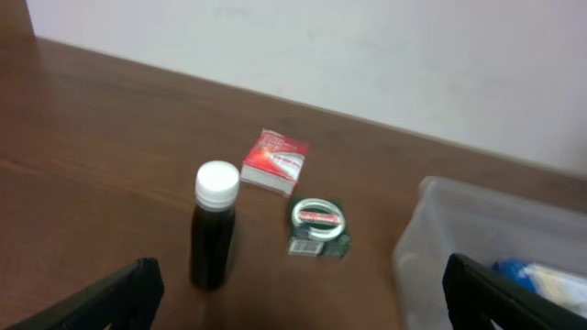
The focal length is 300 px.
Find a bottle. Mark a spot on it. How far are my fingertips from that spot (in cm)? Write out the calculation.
Where the fingertips would meet: at (293, 271), depth ≈ 9.5 cm
Bottle: at (216, 177), depth ≈ 20.6 cm
Forward = object depth - fingertip depth = 20.6 - 9.5 = 11.1 cm
Right of the fingertips ≈ -5.4 cm
Down from the fingertips ≈ -2.6 cm
Total distance = sqrt(forward^2 + right^2 + down^2) = sqrt(11.1^2 + (-5.4)^2 + (-2.6)^2) = 12.6 cm
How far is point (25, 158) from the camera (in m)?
0.328
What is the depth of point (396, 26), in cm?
51.6
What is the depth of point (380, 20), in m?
0.515
